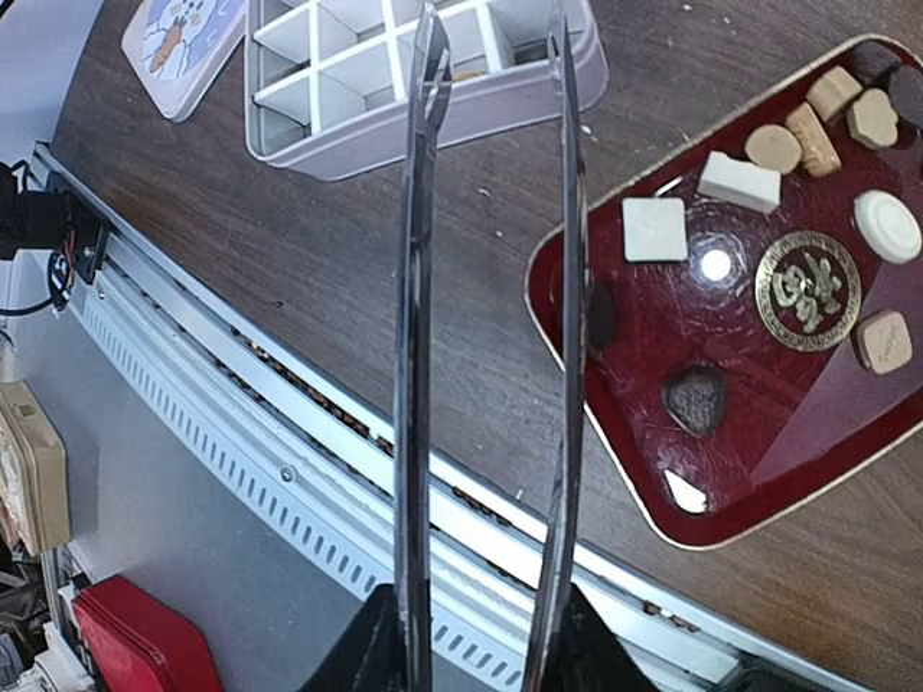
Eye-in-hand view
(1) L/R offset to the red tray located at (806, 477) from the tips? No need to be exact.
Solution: The TCP must translate sideways to align with the red tray located at (806, 477), by 0.16 metres right.
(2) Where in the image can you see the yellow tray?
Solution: The camera can't see the yellow tray from here.
